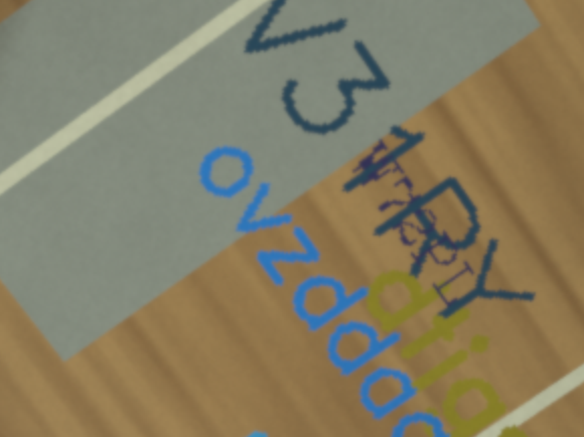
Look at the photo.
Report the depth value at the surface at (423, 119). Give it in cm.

Roughly 12.3 centimeters.

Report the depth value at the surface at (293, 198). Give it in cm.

Roughly 12.4 centimeters.

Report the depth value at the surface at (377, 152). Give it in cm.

Roughly 12.3 centimeters.

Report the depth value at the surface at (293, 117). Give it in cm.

Roughly 12.3 centimeters.

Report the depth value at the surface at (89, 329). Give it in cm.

Roughly 12.6 centimeters.

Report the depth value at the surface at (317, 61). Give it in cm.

Roughly 12.2 centimeters.

